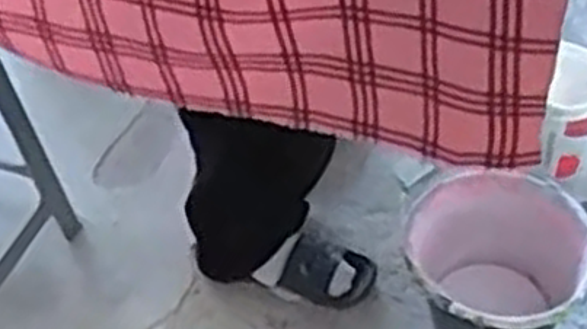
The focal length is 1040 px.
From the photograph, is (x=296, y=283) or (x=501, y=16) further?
(x=296, y=283)

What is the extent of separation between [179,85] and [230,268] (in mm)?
917

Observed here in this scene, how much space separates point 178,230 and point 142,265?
0.297 ft

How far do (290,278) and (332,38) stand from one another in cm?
103.3

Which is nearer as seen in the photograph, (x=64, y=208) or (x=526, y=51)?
(x=526, y=51)

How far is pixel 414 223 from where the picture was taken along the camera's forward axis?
1677 millimetres

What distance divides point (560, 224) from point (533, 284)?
0.16 metres

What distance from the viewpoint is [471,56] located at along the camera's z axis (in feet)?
2.24

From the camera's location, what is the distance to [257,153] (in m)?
1.52

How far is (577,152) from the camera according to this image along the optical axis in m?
1.87

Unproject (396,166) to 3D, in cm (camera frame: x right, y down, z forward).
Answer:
(19.1, 0.4, 191.4)

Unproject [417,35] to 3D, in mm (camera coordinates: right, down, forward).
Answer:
(84, -87, 696)

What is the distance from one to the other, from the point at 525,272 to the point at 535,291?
36 millimetres

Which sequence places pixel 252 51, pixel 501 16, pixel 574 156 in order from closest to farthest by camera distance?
pixel 501 16, pixel 252 51, pixel 574 156

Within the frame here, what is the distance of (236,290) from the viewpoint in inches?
68.25

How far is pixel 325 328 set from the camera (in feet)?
5.62

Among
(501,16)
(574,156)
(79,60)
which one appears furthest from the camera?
(574,156)

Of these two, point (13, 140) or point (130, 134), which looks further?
point (130, 134)

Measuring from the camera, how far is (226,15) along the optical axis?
725 millimetres

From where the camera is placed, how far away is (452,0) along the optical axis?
0.66 metres

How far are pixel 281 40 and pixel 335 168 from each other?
1.25 m

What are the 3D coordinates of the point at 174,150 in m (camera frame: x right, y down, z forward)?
(-0.233, -0.027, 2.027)

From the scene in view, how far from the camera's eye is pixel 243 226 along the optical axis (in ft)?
5.29
